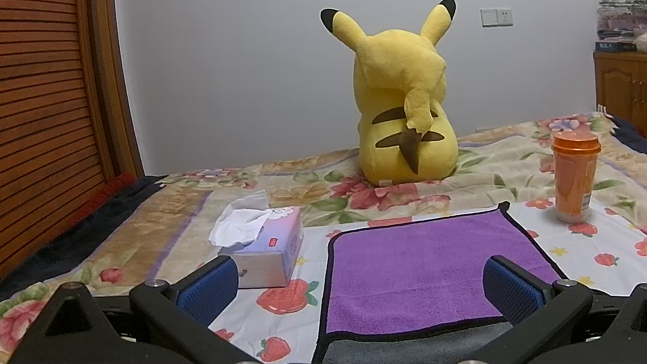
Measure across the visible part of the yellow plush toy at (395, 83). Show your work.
Actual size ≈ 35.4 cm
Endpoints: (390, 29), (404, 182)
Apparent size = √((404 − 390)² + (182 − 29)²) = 154 px
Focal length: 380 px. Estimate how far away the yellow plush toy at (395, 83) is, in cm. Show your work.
Depth = focal length × actual size / apparent size = 380 × 35.4 / 154 = 87.4 cm
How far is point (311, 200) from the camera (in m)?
0.853
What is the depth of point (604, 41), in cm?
170.4
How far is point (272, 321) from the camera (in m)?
0.413
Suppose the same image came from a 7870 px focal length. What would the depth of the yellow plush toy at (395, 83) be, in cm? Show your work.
Depth = focal length × actual size / apparent size = 7870 × 35.4 / 154 = 1809.1 cm
